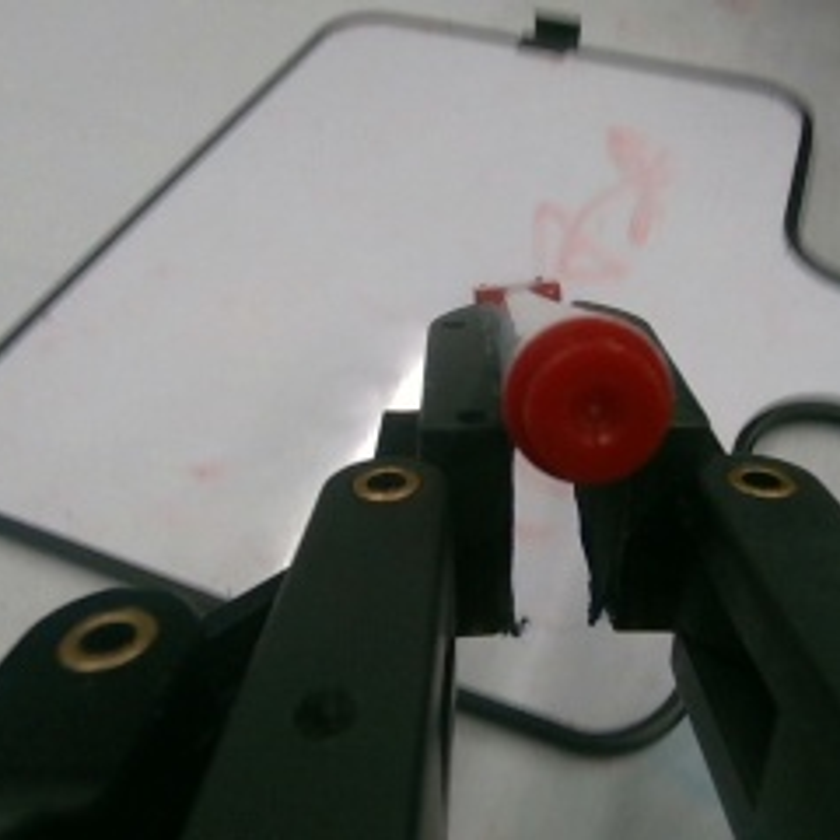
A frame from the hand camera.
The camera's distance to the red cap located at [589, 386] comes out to 7 cm.
